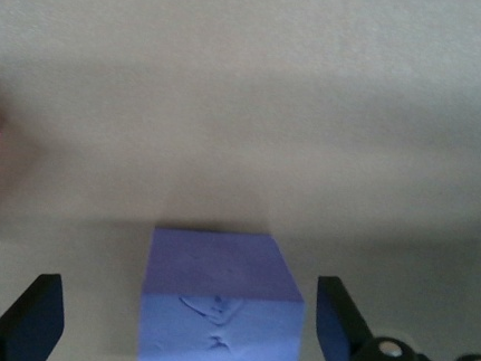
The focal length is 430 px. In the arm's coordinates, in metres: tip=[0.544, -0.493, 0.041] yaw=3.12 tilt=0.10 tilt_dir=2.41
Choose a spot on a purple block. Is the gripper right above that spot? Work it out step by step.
Purple block: at (215, 311)
Spot straight below the gripper: (189, 300)
Offset right in the image: about 0.010 m
Offset up in the image: about 0.002 m
Image right, in the arm's axes = (cos(yaw), sin(yaw)) = (cos(3.12), sin(3.12)) = (-1.000, 0.022)
Image up, in the arm's axes = (-sin(yaw), cos(yaw)) = (-0.022, -1.000)
Move = offset right * image right + offset up * image up = 0.010 * (-1.000, 0.022) + 0.002 * (-0.022, -1.000) = (-0.010, -0.002) m
Target = tip + move = (0.544, -0.493) + (-0.010, -0.002) = (0.534, -0.495) m
Length of the move = sqrt((-0.010)^2 + (-0.002)^2) = 0.010 m
Lined up (within 0.02 m)? 0.010 < 0.02, so yes
